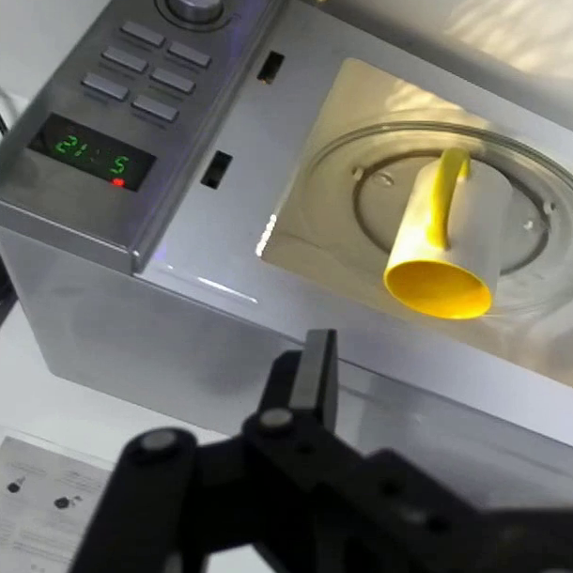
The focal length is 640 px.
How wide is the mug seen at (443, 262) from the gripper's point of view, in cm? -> 7.3
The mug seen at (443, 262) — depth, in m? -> 0.430
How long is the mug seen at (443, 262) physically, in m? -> 0.122
